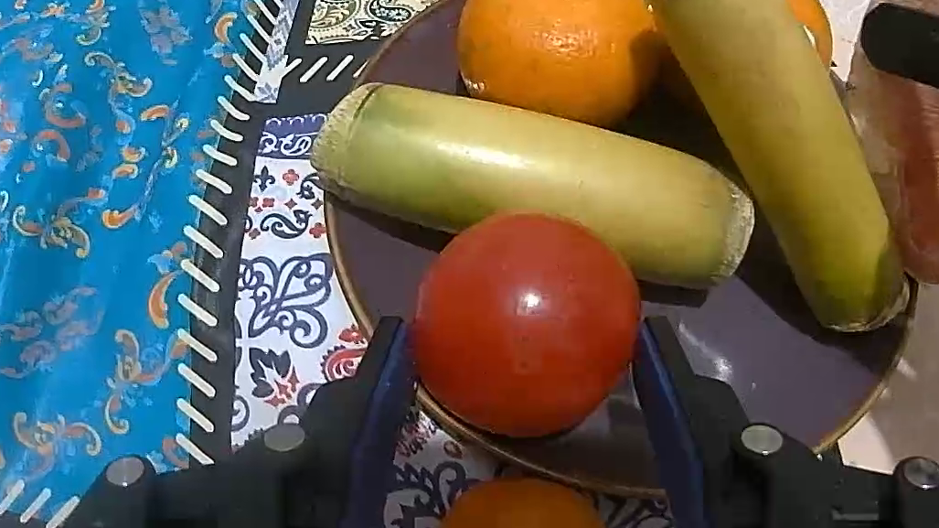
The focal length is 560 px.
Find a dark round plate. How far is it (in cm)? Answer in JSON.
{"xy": [809, 380], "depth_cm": 13.9}
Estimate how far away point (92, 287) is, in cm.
13.5
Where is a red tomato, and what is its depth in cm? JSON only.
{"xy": [525, 326], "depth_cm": 9.8}
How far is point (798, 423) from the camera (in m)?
0.128
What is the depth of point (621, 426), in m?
0.129
